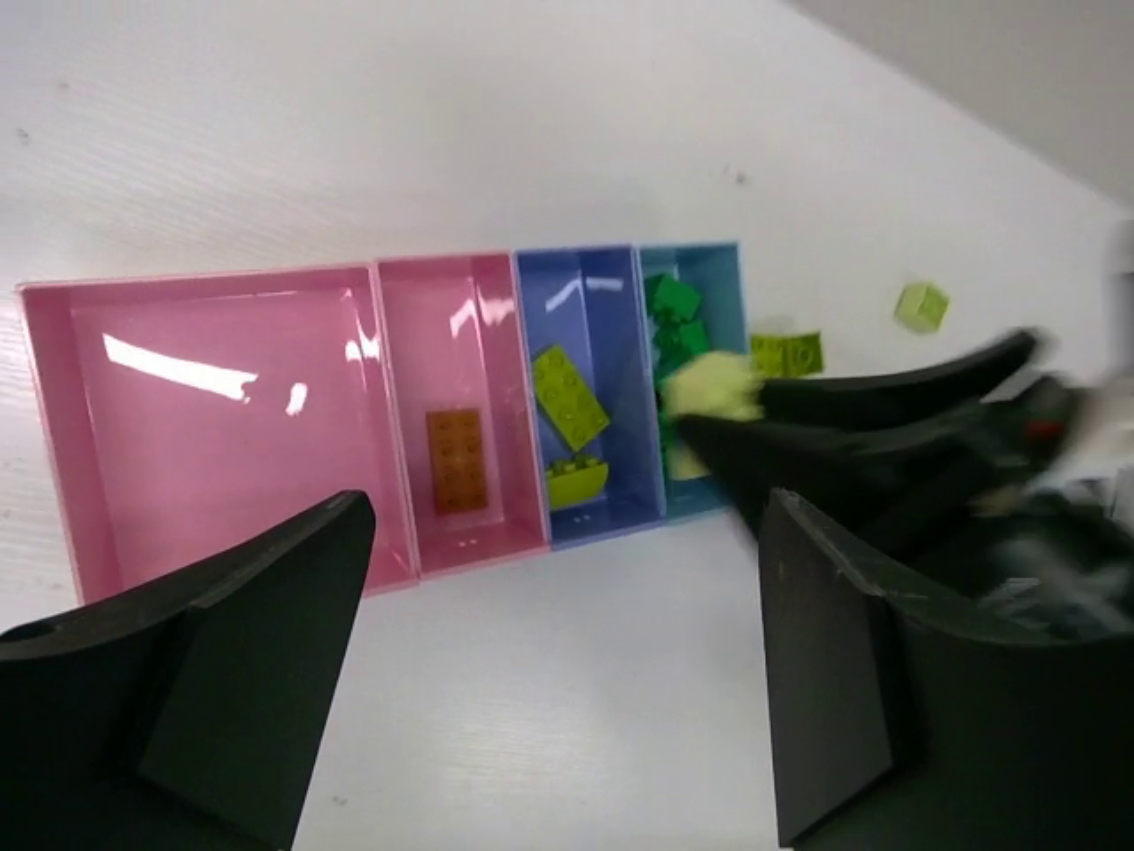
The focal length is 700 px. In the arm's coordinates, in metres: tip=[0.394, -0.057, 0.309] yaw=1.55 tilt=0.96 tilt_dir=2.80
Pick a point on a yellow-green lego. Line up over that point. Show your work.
Yellow-green lego: pixel (569, 403)
Spot straight below the gripper: (357, 462)
Offset right in the image ≈ 0.127 m
Offset up in the image ≈ 0.038 m
Image right, in the arm's axes = (cos(yaw), sin(yaw)) = (cos(1.55), sin(1.55)) = (0.021, 1.000)
Image up, in the arm's axes = (-sin(yaw), cos(yaw)) = (-1.000, 0.021)
Move = offset right × image right + offset up × image up = 0.127 × (0.021, 1.000) + 0.038 × (-1.000, 0.021) = (-0.035, 0.128) m
New position = tip + move = (0.394, -0.057) + (-0.035, 0.128) = (0.359, 0.071) m
Distance to move = √((-0.035)² + 0.128²) = 0.133 m
Lined up before the move (within 0.02 m)? 0.133 ≥ 0.02, so no
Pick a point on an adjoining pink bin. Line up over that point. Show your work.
Adjoining pink bin: pixel (215, 403)
Spot straight below the gripper: (357, 462)
Offset right in the image ≈ -0.077 m
Offset up in the image ≈ 0.032 m
Image right, in the arm's axes = (cos(yaw), sin(yaw)) = (cos(1.55), sin(1.55)) = (0.021, 1.000)
Image up, in the arm's axes = (-sin(yaw), cos(yaw)) = (-1.000, 0.021)
Move = offset right × image right + offset up × image up = -0.077 × (0.021, 1.000) + 0.032 × (-1.000, 0.021) = (-0.034, -0.076) m
New position = tip + move = (0.394, -0.057) + (-0.034, -0.076) = (0.360, -0.133) m
Distance to move = √((-0.034)² + (-0.076)²) = 0.083 m
Lined up before the move (within 0.02 m)? 0.083 ≥ 0.02, so no
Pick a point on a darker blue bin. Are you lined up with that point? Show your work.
Darker blue bin: pixel (580, 293)
Spot straight below the gripper: (357, 462)
Offset right in the image ≈ 0.141 m
Offset up in the image ≈ 0.111 m
Image right, in the arm's axes = (cos(yaw), sin(yaw)) = (cos(1.55), sin(1.55)) = (0.021, 1.000)
Image up, in the arm's axes = (-sin(yaw), cos(yaw)) = (-1.000, 0.021)
Move = offset right × image right + offset up × image up = 0.141 × (0.021, 1.000) + 0.111 × (-1.000, 0.021) = (-0.108, 0.143) m
New position = tip + move = (0.394, -0.057) + (-0.108, 0.143) = (0.286, 0.086) m
Distance to move = √((-0.108)² + 0.143²) = 0.179 m
Lined up (within 0.02 m)? 0.179 ≥ 0.02, so no
